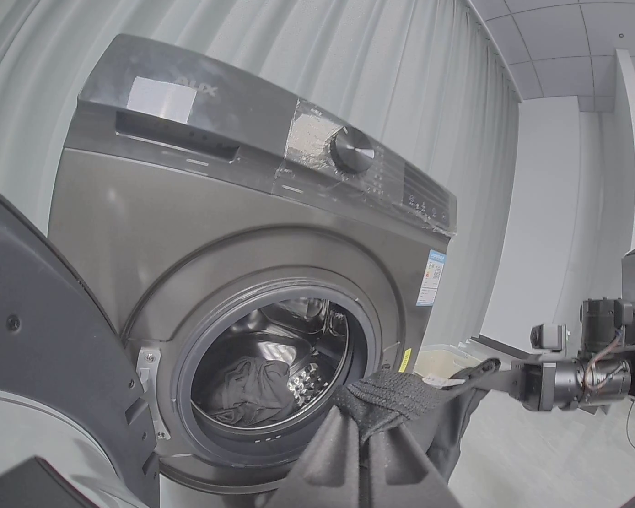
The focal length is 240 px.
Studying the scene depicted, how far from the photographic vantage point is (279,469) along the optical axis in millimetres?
330

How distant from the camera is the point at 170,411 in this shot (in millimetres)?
239

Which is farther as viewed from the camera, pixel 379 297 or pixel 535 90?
pixel 535 90

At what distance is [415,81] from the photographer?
1.067 m

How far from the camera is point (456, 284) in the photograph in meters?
1.547

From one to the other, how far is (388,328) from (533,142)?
2.981 m

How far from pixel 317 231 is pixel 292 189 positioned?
0.207ft

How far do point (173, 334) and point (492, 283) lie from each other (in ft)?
8.378

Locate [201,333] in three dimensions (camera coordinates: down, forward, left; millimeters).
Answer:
(86, 250, 132)

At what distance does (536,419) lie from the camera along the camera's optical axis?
78.5 cm

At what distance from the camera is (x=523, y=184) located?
1.879 meters

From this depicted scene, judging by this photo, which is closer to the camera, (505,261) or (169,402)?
(169,402)

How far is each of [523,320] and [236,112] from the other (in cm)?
266.5

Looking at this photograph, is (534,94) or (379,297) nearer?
(379,297)

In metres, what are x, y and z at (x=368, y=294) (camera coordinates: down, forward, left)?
(0.066, 0.374, -0.082)

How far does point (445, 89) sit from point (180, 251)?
1.697 metres

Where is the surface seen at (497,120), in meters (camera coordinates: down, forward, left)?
(-1.260, 1.611, -1.567)

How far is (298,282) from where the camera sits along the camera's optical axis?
30.0 centimetres

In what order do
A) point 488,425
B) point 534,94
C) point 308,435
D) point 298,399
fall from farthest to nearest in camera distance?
point 534,94 → point 488,425 → point 298,399 → point 308,435

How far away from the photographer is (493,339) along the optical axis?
1.903m

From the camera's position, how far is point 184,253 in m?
0.230

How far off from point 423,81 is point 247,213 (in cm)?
142.5

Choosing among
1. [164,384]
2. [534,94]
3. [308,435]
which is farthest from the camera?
[534,94]
